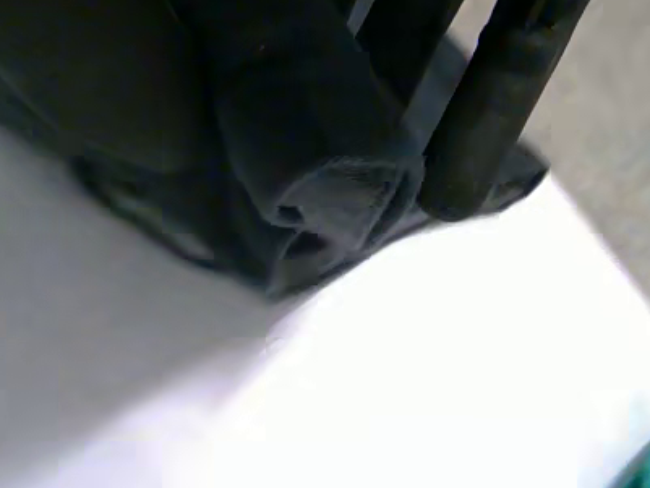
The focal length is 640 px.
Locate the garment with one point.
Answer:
(70,62)

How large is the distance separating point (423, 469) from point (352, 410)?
3.6cm

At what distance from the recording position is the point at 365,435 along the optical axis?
21.4 cm

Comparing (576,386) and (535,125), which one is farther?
(535,125)

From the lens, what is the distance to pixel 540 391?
0.33 metres

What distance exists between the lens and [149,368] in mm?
164

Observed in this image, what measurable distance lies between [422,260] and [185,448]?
0.565 feet

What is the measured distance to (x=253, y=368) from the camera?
0.628ft

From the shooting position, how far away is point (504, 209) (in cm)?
43.4

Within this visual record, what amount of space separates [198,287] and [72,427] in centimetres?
6.0

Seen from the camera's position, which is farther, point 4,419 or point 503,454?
point 503,454

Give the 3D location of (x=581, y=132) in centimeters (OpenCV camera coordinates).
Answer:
(23.2, -10.3, 60.1)

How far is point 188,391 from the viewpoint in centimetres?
17.0

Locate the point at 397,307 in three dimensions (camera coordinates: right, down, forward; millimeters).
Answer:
(29, 26, 269)

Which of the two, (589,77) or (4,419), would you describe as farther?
(589,77)

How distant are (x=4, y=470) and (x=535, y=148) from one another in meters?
0.56

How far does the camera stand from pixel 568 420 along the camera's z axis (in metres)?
0.33

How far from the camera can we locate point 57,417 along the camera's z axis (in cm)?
13.9
